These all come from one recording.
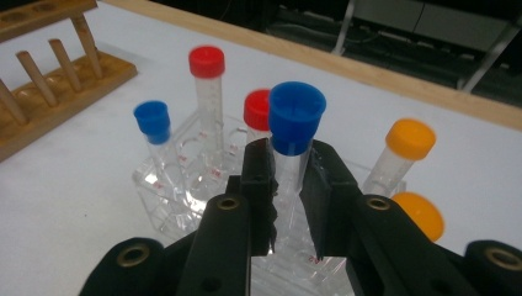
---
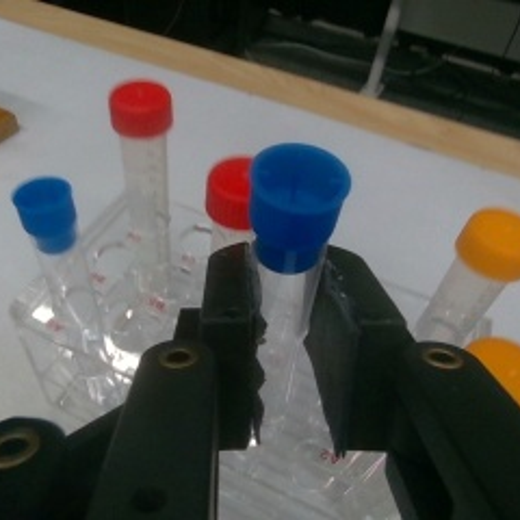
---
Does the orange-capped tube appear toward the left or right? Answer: right
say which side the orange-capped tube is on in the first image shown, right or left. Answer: right
